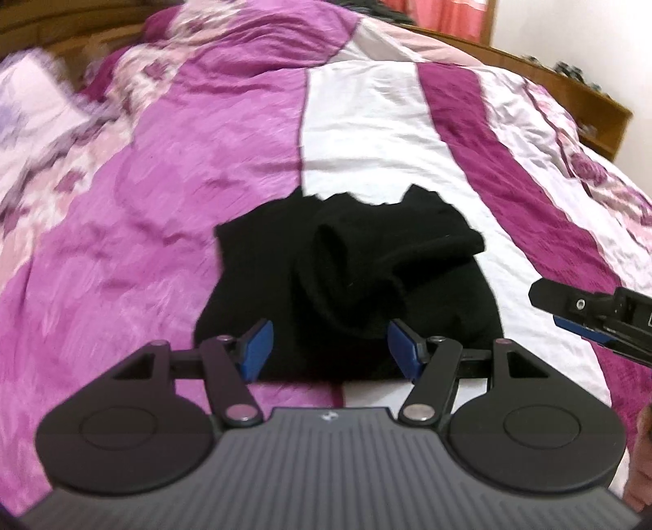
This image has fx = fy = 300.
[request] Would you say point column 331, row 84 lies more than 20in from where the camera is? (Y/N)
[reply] Y
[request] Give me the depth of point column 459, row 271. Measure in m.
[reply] 0.266m
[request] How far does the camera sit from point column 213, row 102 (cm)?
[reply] 70.9cm
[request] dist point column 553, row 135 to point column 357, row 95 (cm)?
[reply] 52.5cm
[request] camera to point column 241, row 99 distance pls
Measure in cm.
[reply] 71.0cm
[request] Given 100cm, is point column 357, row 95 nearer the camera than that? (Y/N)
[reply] Y
